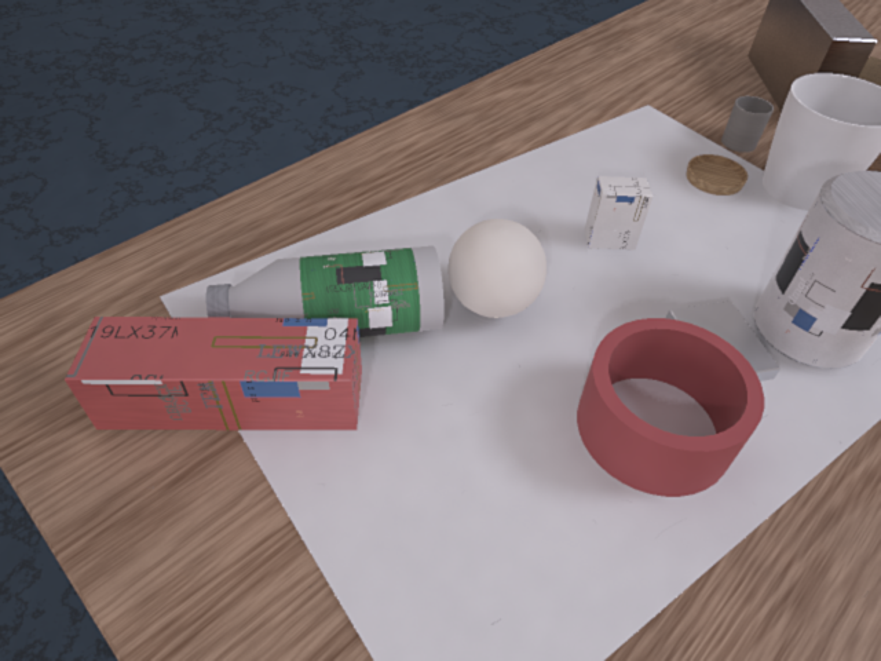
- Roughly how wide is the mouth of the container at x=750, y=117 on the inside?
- 1.2 inches
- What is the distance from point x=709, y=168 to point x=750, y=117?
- 2.4 inches
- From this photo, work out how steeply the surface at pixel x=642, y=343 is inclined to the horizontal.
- 90°
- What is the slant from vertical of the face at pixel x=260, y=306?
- 35°
